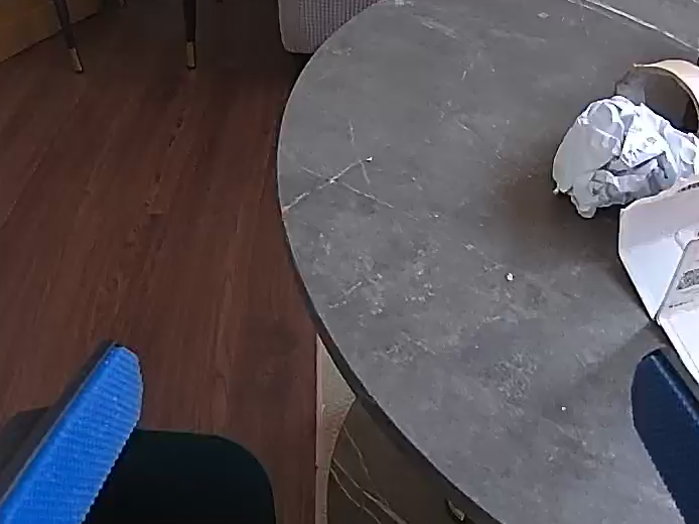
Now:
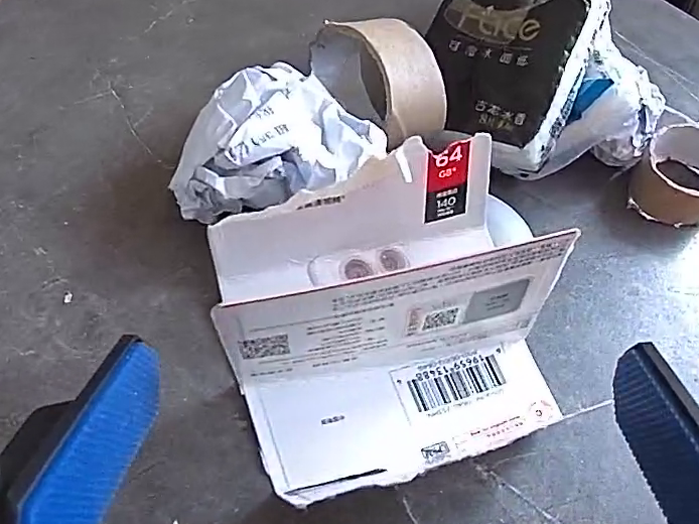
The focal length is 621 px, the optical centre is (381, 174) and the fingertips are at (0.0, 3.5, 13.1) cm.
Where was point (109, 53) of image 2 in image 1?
[441, 97]
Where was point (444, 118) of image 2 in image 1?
out of view
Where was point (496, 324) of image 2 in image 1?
out of view
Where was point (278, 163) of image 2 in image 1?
[655, 164]
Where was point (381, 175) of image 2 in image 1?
out of view
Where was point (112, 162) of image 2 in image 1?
[493, 179]
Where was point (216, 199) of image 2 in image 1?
[611, 193]
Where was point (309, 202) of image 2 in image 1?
[684, 186]
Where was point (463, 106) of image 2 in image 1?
out of view
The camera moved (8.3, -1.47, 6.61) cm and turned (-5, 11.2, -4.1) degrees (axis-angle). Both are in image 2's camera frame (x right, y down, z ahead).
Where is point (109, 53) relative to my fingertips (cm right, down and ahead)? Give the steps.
In image 1: (441, 97)
Lens distortion: too large to triangulate
Estimated depth: about 22.5 cm
Right of the camera: about -10.7 cm
Down from the camera: about -4.8 cm
From the fingertips = (right, down, depth) - fingertips = (-10.7, -4.8, 22.5) - (0.0, 3.5, 13.1) = (-10.7, -8.3, 9.4) cm
Between the fingers? no
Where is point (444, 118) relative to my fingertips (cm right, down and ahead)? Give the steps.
In image 1: out of view, so can't triangulate
Estimated depth: about 19.2 cm
Right of the camera = (x - centre x) * depth / focal length = (444 - 381) * 19.2 / 621 = 1.9 cm
Down from the camera = (y - centre y) * depth / focal length = (118 - 174) * 19.2 / 621 = -1.7 cm
From the fingertips = (right, down, depth) - fingertips = (1.9, -1.7, 19.2) - (0.0, 3.5, 13.1) = (1.9, -5.2, 6.1) cm
Between the fingers? no
